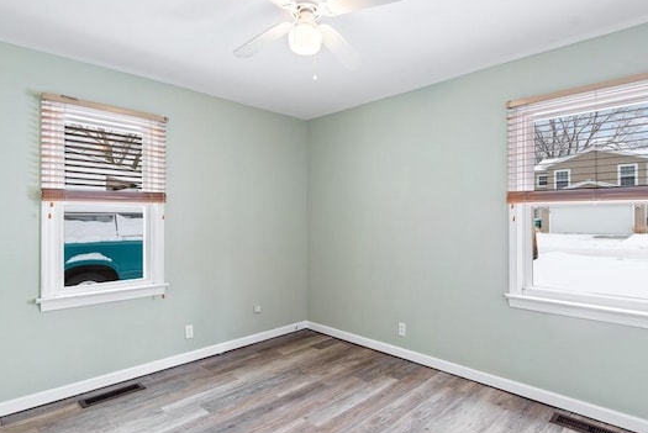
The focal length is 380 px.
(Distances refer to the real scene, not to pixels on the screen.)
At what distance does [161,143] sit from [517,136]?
9.85 ft

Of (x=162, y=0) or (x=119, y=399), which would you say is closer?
(x=162, y=0)

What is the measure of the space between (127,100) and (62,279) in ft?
5.08

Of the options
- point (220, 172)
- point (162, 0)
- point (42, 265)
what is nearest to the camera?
point (162, 0)

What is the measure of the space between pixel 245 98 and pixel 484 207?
8.30 feet

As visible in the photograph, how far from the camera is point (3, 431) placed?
2367mm

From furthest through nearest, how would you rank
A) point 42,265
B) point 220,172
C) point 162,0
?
point 220,172
point 42,265
point 162,0

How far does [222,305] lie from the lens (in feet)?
12.6

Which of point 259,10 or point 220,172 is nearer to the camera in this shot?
point 259,10

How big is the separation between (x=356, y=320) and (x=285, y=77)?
8.55 feet

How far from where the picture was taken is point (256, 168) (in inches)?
164

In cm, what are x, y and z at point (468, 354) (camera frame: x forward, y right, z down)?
(327, 123, 119)

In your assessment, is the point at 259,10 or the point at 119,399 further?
the point at 119,399

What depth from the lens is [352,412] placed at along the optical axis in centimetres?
271

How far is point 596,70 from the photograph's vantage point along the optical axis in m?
2.65

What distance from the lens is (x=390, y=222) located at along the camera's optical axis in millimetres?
3846

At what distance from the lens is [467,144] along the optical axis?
129 inches

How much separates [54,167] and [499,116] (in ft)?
11.4

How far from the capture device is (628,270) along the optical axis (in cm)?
262

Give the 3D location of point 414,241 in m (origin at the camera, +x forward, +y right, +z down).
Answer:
(3.66, 0.86, 0.24)

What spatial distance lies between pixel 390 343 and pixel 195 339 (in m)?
1.93

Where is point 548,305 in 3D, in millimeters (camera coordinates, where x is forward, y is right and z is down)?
(2826, 1647, 654)

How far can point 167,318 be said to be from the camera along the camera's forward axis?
3.41m
